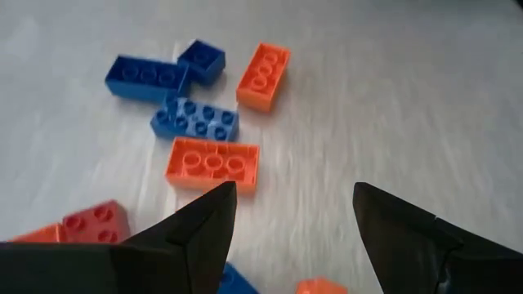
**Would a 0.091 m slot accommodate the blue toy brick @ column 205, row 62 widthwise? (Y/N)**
Y.

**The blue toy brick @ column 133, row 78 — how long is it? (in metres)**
0.067

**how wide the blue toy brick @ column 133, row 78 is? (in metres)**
0.036

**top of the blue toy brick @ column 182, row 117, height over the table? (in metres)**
0.028

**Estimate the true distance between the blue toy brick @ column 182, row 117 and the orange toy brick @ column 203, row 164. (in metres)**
0.043

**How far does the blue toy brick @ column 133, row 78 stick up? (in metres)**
0.029

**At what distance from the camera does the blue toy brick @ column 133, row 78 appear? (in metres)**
0.223

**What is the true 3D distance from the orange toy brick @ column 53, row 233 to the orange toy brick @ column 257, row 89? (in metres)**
0.173

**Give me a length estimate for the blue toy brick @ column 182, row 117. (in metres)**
0.065

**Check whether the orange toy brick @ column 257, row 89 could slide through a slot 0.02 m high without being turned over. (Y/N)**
N.

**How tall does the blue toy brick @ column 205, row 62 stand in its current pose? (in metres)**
0.029

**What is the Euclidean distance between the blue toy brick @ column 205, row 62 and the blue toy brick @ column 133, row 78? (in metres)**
0.063

